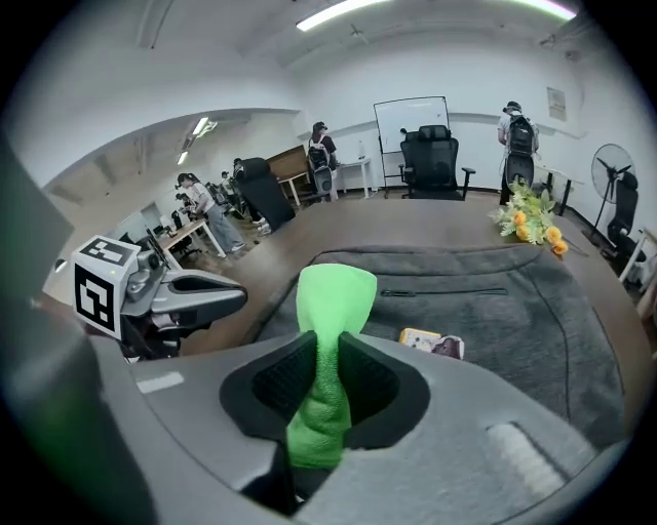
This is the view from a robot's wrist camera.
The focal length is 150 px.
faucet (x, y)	not in this picture
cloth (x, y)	(331, 308)
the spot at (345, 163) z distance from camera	2.97m
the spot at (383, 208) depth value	0.54m
